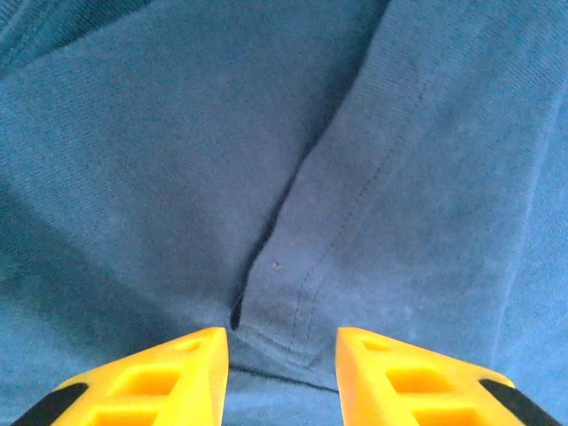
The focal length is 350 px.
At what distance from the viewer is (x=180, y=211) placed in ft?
0.303

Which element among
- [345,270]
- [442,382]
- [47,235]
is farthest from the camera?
[345,270]

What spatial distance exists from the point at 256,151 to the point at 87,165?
0.133ft

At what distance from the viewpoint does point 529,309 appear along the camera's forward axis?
5.72 inches

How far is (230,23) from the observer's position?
7.5 cm

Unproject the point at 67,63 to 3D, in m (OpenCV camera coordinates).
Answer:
(-0.044, -0.031, 0.072)

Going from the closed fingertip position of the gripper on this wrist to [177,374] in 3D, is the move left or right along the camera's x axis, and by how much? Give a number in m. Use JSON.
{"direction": "left", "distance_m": 0.021}

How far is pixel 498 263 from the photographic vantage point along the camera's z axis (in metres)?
0.128

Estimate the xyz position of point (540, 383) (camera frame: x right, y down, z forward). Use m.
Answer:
(0.133, 0.087, 0.176)

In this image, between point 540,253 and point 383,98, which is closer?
point 383,98

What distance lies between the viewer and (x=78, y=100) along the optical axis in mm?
75

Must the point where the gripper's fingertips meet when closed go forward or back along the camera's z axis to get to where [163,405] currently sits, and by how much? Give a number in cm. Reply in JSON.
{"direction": "back", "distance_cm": 3.5}

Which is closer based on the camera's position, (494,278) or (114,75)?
(114,75)

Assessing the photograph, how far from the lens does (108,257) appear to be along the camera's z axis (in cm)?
9.4

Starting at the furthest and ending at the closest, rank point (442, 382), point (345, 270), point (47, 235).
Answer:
point (345, 270) > point (47, 235) > point (442, 382)

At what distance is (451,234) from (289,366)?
74mm

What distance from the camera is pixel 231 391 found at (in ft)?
0.413

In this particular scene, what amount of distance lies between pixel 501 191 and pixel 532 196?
0.013 metres

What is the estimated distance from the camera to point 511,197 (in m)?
0.114

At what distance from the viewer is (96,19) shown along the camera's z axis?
0.069 m

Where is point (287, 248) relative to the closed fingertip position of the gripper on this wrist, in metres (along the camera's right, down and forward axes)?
(0.002, -0.025, 0.012)

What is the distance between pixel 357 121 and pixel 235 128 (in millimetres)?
32

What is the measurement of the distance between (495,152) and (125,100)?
104 millimetres

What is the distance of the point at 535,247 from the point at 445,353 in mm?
56

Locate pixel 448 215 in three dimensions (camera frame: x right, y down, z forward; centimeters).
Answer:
(5.5, 0.0, 11.2)

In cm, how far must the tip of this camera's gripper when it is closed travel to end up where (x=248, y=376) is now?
4.3
